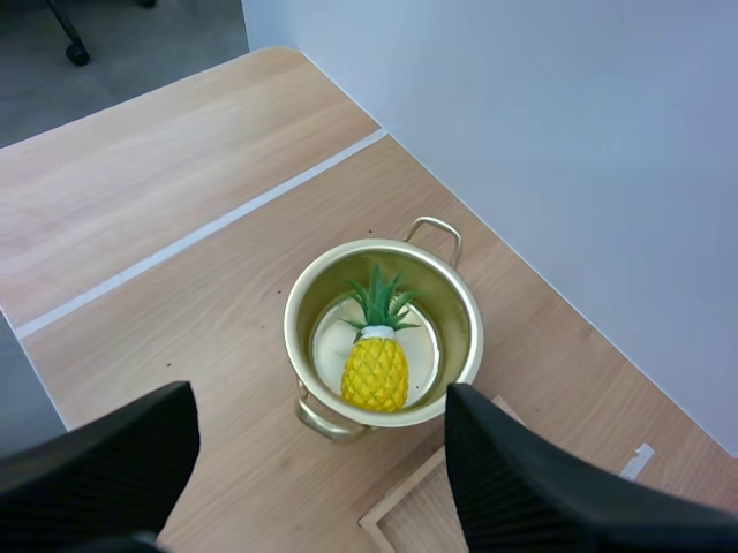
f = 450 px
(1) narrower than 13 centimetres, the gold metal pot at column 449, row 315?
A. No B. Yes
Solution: A
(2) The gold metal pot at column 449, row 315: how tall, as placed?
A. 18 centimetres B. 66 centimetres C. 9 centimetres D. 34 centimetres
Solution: C
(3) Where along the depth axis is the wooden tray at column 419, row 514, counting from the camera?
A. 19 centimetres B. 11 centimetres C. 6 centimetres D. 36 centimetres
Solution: D
